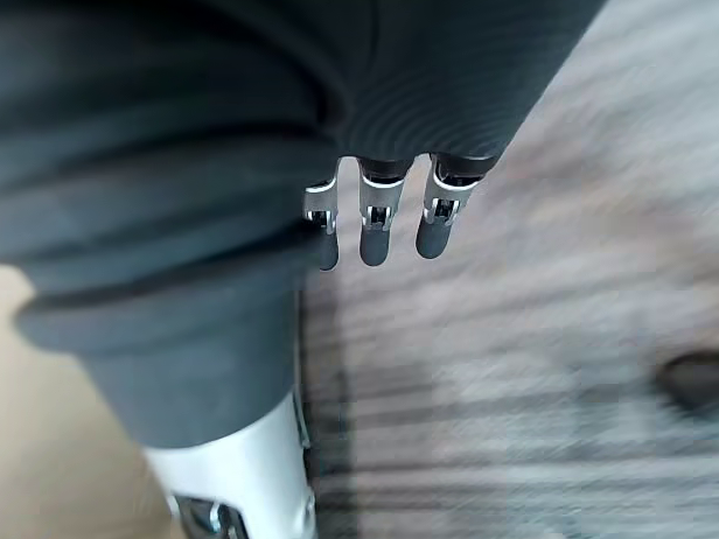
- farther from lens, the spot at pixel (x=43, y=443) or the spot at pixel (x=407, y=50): spot at pixel (x=43, y=443)
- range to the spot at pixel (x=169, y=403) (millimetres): 60
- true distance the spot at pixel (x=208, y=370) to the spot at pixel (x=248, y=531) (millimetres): 38
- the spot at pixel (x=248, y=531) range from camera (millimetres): 69
